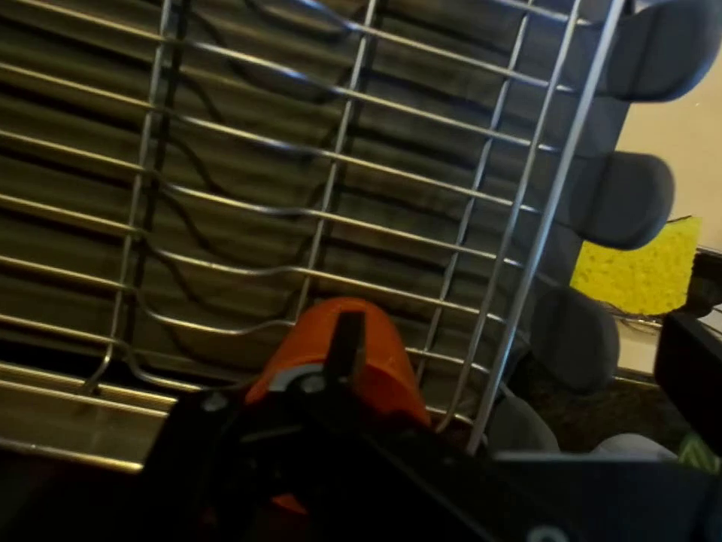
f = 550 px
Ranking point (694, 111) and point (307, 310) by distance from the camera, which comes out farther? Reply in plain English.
Point (694, 111) is the farther one.
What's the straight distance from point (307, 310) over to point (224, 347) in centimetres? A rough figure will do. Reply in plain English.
Straight line: 5 cm.
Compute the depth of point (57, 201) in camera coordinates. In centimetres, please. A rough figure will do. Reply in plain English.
Roughly 30 cm from the viewpoint.
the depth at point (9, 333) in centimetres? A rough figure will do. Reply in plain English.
32 cm from the camera.
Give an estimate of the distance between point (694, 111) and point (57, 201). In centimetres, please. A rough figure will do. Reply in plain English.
The distance is about 56 cm.
